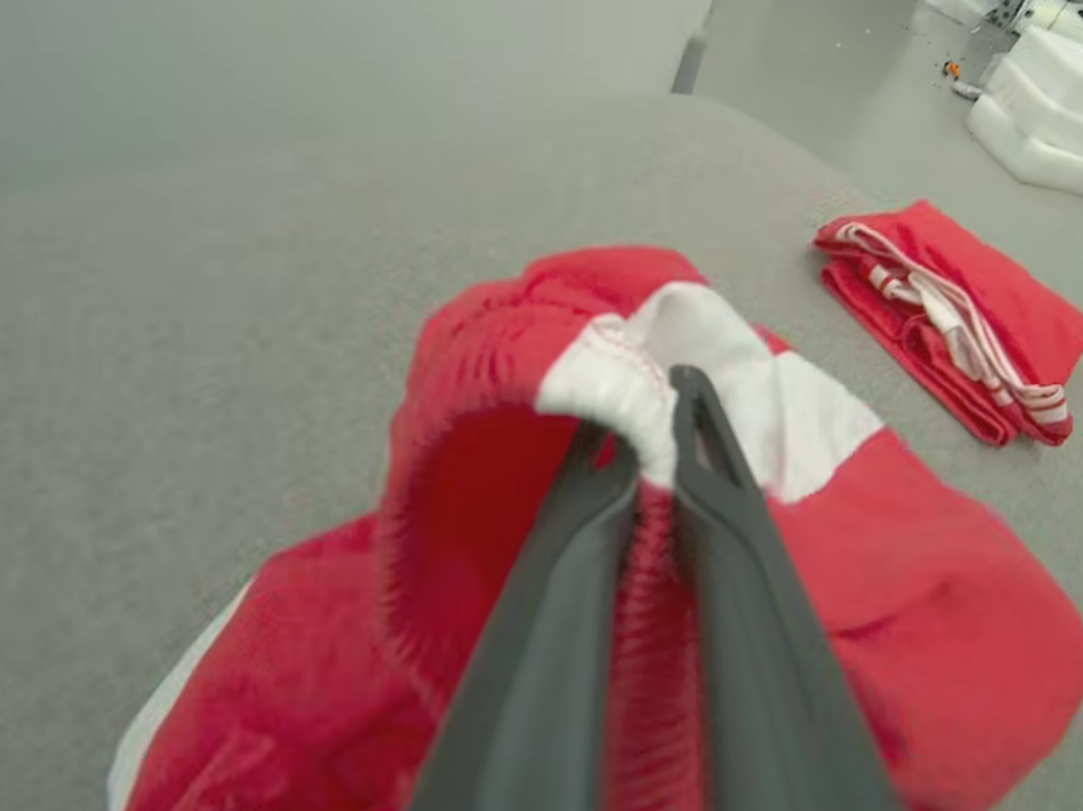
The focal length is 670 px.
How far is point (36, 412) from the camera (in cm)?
21.2
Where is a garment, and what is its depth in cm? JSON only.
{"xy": [978, 329], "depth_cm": 37.5}
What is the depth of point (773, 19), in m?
2.285
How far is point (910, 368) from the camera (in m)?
0.379
